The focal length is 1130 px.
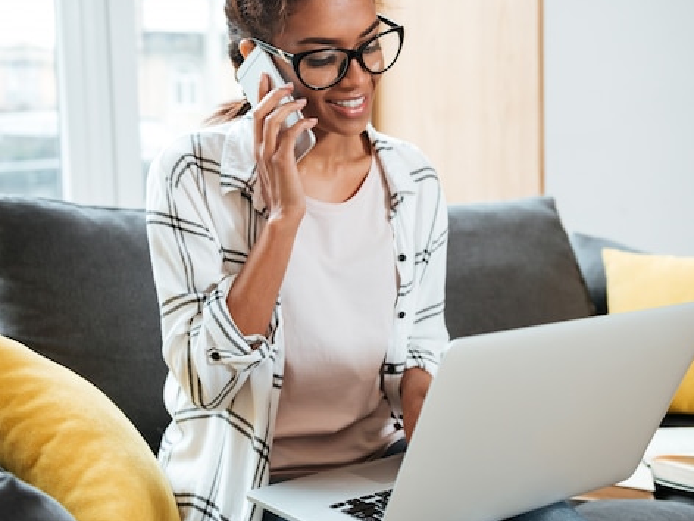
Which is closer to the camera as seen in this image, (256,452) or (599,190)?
(256,452)

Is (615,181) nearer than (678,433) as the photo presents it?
No

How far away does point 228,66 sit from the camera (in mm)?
3359

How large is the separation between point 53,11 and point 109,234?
134 centimetres

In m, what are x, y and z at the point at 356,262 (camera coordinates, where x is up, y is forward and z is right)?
(0.00, 1.62, 0.01)

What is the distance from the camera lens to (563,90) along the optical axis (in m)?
3.19

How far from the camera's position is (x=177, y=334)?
1.44 m

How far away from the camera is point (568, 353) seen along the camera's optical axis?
120 cm

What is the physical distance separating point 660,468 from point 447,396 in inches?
36.6

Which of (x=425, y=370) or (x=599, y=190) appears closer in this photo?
(x=425, y=370)

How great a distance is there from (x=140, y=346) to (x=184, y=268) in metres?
0.45

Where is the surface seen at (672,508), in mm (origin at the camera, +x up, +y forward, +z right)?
(-398, 1795, 523)

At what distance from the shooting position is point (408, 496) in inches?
45.3

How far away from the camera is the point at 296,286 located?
1559 millimetres

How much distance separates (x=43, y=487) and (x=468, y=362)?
57cm

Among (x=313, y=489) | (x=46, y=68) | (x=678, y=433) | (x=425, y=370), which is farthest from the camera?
(x=46, y=68)

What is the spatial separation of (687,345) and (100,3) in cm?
216

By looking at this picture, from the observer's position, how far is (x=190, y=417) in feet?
5.07

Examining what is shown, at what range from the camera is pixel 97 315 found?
73.3 inches

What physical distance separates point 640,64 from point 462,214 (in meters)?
0.99

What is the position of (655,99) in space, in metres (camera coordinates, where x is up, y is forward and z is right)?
(0.43, 3.00, 0.83)

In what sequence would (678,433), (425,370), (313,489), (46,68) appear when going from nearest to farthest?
(313,489) < (425,370) < (678,433) < (46,68)

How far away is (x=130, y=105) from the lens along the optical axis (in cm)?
313
